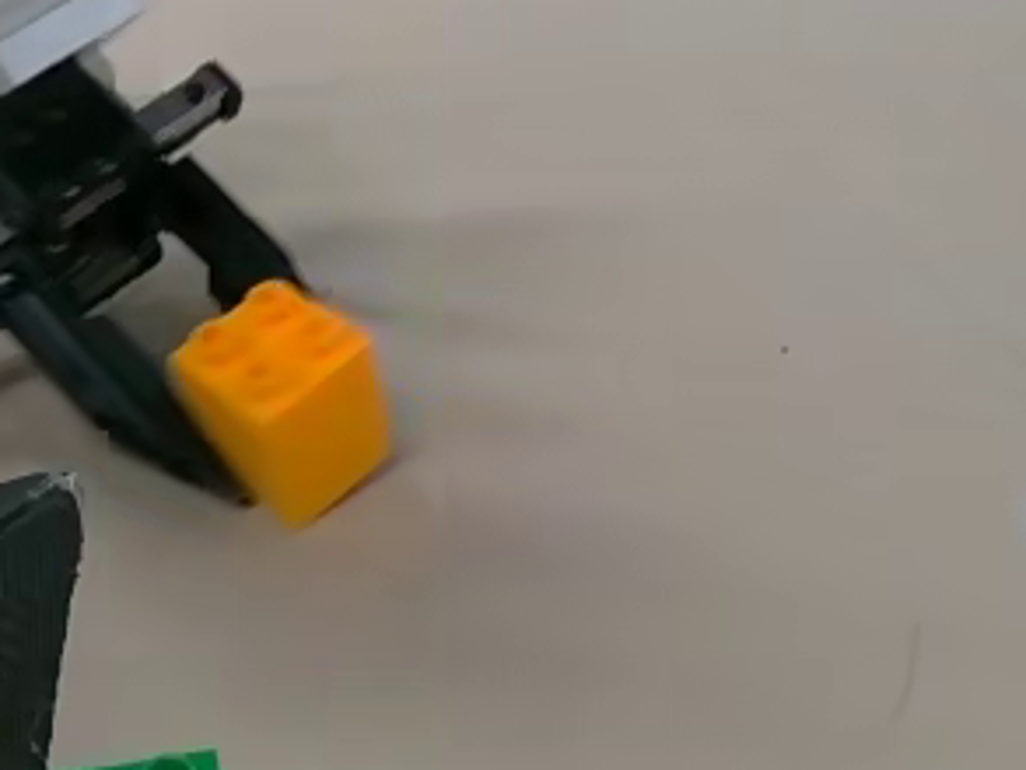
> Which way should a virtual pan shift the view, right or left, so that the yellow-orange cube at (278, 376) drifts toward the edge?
right
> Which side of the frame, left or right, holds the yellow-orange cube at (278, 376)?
left
